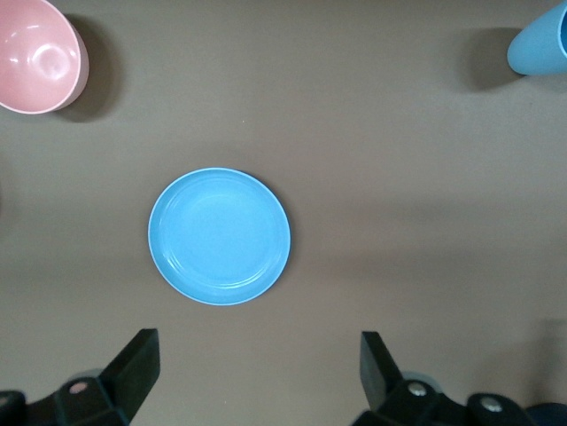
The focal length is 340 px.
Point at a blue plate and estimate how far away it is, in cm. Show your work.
Position in the image: (219, 239)
Edges: (148, 236), (290, 236)
Size in the image = 290 - 148 = 142 px
Physical size ≈ 20.2 cm
Distance = focal length × physical size / size in the image = 340 × 20.2 / 142 = 48.4 cm
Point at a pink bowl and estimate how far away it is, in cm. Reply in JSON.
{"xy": [44, 59], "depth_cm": 44.7}
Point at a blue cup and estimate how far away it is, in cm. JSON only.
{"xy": [536, 52], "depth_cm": 39.0}
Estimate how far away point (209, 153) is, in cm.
47.8
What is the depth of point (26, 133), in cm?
47.5
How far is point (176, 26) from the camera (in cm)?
44.4
